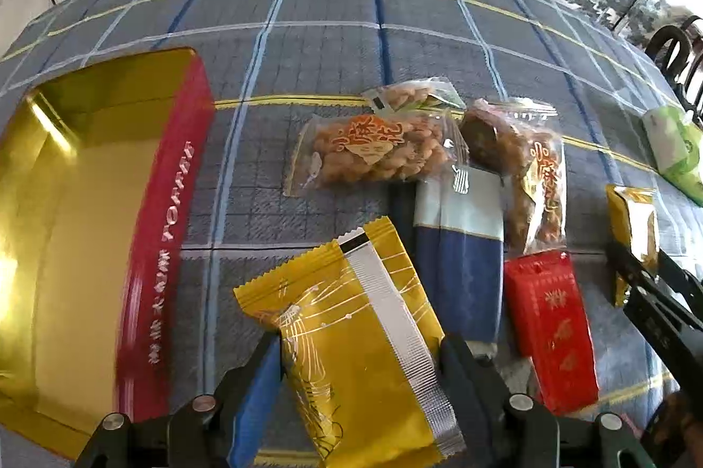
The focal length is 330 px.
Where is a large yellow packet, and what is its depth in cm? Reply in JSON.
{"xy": [354, 317], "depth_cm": 12.0}
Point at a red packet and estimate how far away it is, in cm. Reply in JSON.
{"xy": [540, 286], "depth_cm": 17.4}
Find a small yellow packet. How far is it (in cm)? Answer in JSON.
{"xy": [631, 204], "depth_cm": 18.7}
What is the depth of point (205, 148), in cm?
18.5
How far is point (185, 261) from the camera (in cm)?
16.3
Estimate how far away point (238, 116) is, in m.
0.196
